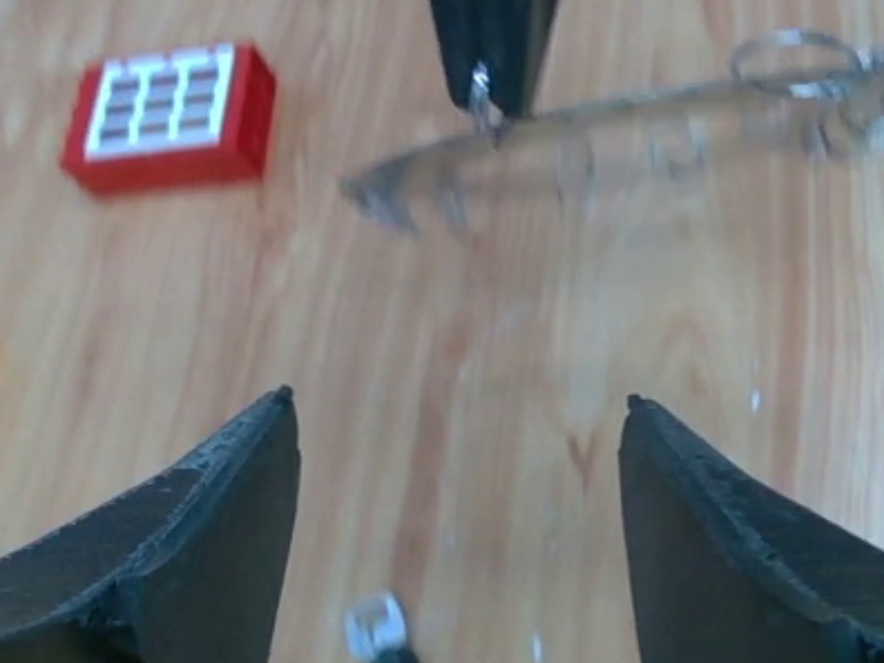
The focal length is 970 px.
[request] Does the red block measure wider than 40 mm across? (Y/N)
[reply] Y
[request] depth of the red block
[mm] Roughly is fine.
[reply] 468
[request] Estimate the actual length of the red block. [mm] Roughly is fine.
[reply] 102
